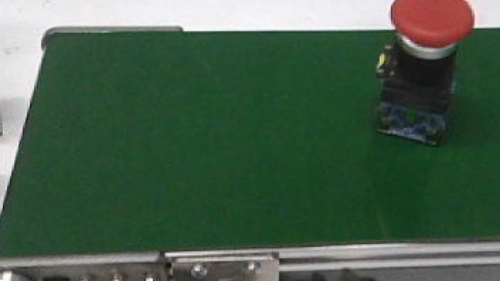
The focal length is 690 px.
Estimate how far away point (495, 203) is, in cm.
34.0
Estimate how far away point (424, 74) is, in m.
0.326
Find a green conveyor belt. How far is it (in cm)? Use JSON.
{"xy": [167, 139], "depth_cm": 35.6}
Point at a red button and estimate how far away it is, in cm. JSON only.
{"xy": [432, 17], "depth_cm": 31.1}
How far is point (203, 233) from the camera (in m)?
0.322
